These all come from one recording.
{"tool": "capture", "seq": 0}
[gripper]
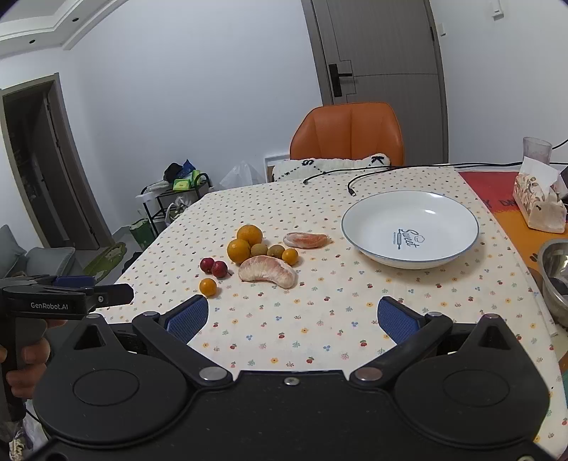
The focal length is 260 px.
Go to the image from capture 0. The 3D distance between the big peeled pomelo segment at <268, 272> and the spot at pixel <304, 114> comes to 65.0 in.
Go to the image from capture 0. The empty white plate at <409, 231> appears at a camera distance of 15.6 in.
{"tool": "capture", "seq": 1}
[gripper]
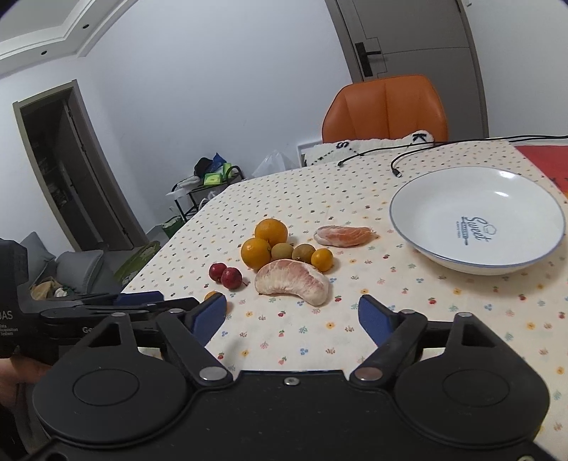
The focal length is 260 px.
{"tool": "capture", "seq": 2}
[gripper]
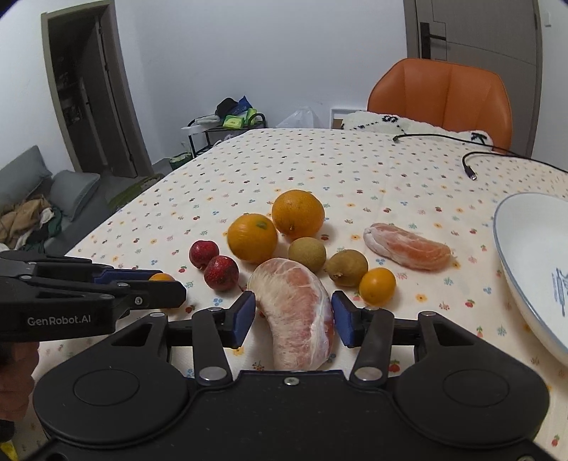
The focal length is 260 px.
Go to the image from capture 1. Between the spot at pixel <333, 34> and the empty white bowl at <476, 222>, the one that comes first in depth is the empty white bowl at <476, 222>.
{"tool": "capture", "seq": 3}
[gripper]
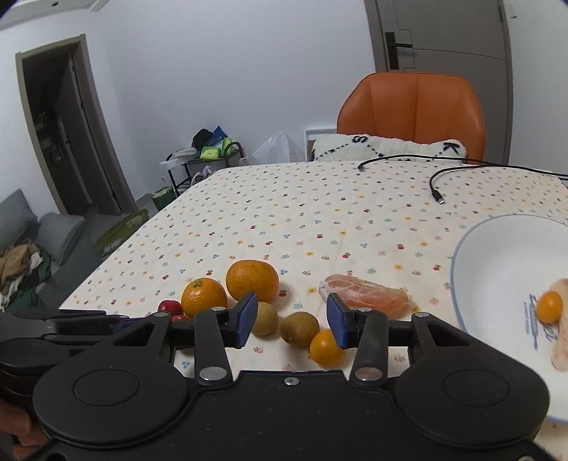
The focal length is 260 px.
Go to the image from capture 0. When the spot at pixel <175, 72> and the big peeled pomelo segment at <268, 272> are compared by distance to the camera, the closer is the big peeled pomelo segment at <268, 272>.
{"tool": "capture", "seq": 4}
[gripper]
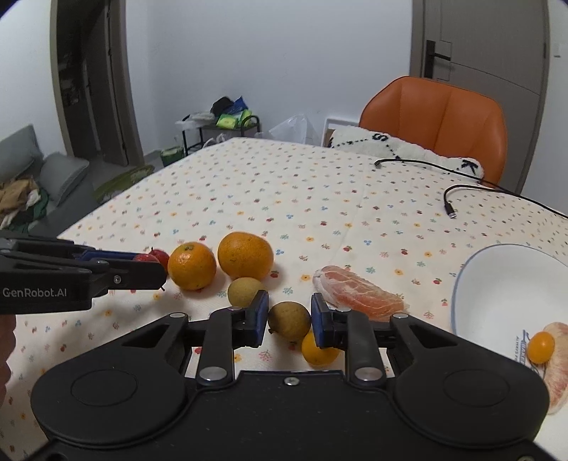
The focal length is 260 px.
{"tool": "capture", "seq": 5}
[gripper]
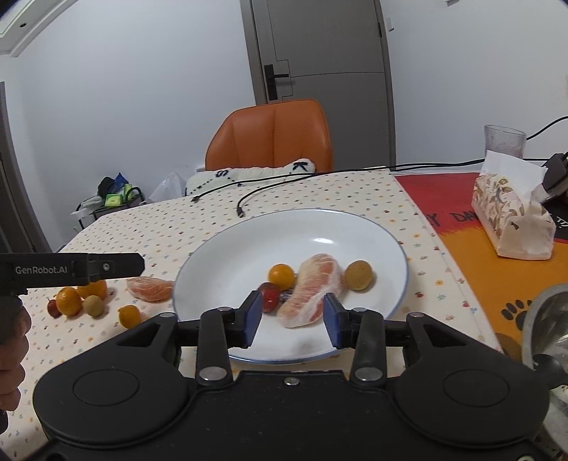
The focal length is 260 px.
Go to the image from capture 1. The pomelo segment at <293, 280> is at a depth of 10.6 in.
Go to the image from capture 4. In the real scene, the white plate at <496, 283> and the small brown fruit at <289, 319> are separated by 7.2 in, point to point.
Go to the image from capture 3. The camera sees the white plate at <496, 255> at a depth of 7.3 in.
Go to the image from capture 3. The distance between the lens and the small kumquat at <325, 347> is 6.2 in.
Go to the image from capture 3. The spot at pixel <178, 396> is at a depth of 1.8 in.
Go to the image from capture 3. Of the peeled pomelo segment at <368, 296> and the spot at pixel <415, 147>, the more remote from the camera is the spot at pixel <415, 147>.
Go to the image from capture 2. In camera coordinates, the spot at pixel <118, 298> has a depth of 4.8 in.
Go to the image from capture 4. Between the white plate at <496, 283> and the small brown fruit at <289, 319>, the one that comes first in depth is the small brown fruit.
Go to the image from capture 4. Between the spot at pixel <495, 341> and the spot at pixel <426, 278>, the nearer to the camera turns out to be the spot at pixel <495, 341>.
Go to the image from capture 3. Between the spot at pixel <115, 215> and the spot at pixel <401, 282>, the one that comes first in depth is the spot at pixel <401, 282>.
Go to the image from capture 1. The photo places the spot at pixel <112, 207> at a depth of 97.1 in.
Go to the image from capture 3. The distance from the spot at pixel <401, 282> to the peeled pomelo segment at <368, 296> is 2.0 in.
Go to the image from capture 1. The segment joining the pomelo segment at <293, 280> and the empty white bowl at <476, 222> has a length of 8.9 in.
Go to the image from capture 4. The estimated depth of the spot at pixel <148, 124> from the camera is 90.0 in.
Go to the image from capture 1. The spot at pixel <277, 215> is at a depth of 17.7 in.
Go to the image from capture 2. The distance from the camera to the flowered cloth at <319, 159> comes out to 14.4 in.
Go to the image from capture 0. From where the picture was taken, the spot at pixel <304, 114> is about 68.7 in away.
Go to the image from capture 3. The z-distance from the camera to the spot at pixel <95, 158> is 85.3 in.
